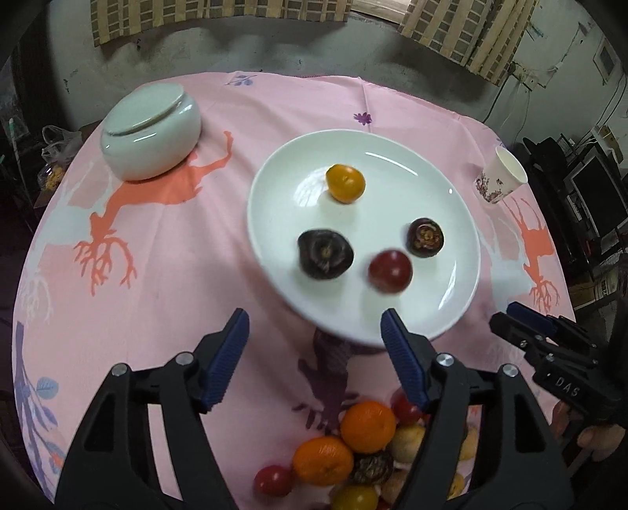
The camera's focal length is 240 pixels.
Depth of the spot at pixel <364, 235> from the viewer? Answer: That's 245 millimeters.
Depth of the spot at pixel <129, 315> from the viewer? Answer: That's 167 millimeters.
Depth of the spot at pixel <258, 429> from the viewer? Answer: That's 152 millimeters.
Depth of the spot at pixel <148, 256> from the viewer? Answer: That's 194 millimeters.
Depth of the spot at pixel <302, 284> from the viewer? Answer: That's 202 millimeters.
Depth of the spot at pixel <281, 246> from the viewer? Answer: That's 216 millimeters.
